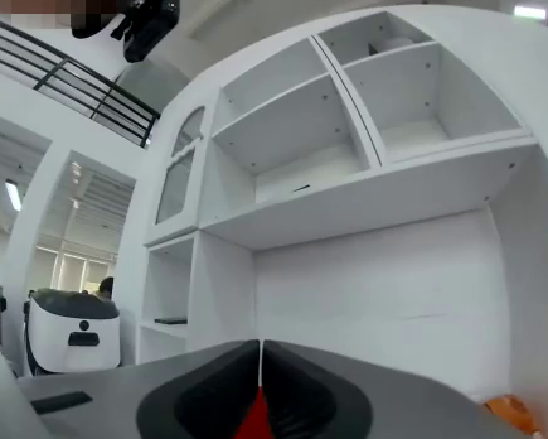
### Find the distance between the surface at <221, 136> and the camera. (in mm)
538 millimeters

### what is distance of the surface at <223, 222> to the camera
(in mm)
393 millimeters

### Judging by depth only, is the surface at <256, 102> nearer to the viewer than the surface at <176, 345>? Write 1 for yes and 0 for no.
0

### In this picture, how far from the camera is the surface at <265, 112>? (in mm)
479 millimeters

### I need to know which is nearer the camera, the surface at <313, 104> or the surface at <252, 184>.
the surface at <313, 104>

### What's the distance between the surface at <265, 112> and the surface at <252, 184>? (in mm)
255 millimeters

